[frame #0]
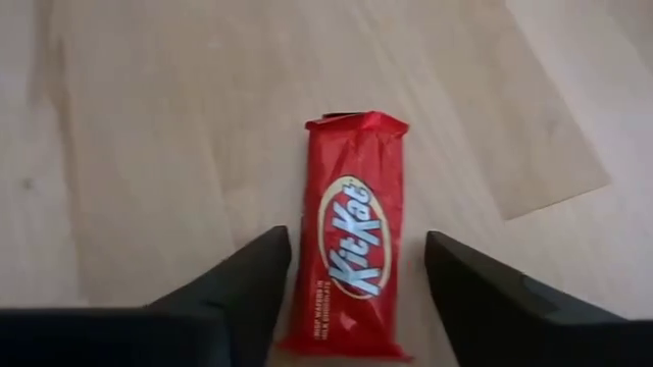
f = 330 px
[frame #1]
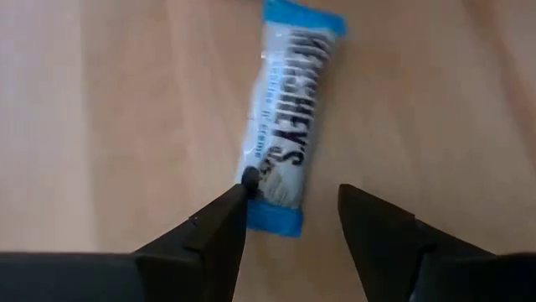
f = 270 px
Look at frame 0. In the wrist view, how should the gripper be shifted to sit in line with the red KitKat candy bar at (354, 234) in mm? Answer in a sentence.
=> Before approaching the red KitKat candy bar at (354, 234), the arm must first move 3 millimeters left and 8 millimeters up.
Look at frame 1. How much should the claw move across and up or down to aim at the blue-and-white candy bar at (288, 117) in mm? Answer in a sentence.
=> To aim the arm at the blue-and-white candy bar at (288, 117), jog it 3 millimeters left and 32 millimeters up.
